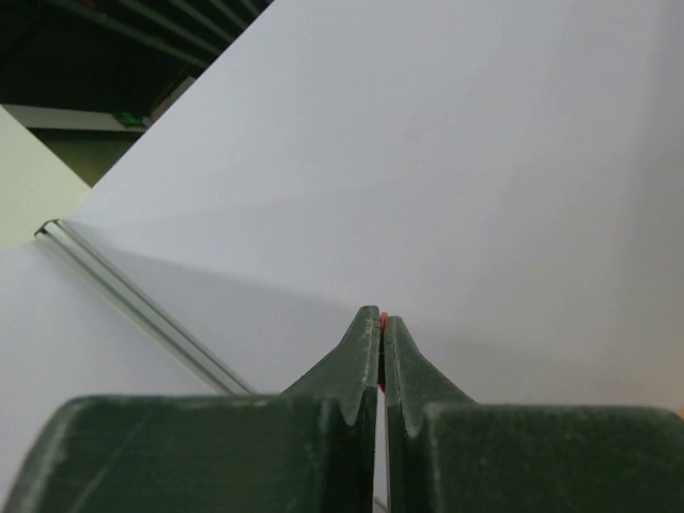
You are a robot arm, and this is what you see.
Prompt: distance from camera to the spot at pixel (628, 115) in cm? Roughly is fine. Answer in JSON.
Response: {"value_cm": 64}

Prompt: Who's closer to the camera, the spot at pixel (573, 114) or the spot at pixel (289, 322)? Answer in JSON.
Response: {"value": "spot at pixel (573, 114)"}

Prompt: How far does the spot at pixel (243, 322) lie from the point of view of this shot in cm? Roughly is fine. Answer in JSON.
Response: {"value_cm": 76}

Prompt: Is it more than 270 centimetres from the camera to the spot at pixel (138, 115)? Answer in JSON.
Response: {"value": true}

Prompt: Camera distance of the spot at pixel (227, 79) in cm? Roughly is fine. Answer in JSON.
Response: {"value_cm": 67}

